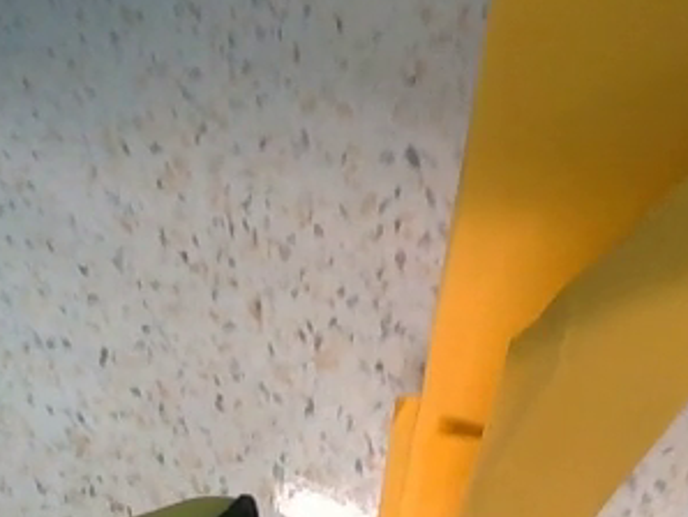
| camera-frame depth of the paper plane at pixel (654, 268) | 15.1 cm |
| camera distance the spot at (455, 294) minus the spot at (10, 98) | -5.9 cm |
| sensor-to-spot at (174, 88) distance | 21.9 cm |
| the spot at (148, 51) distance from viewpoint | 22.2 cm |
